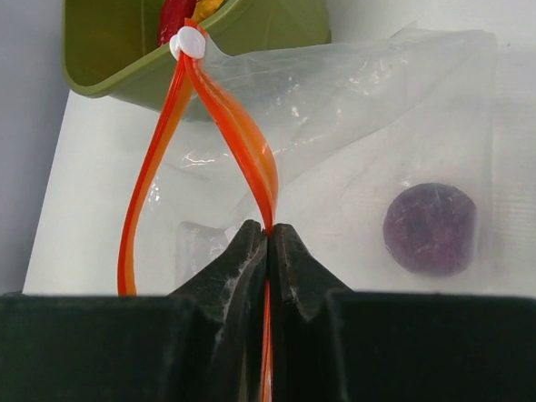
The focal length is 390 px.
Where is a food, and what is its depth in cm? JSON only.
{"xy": [429, 226], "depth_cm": 34.5}
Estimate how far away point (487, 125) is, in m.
0.342
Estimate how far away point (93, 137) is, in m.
0.648
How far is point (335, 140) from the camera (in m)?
0.398
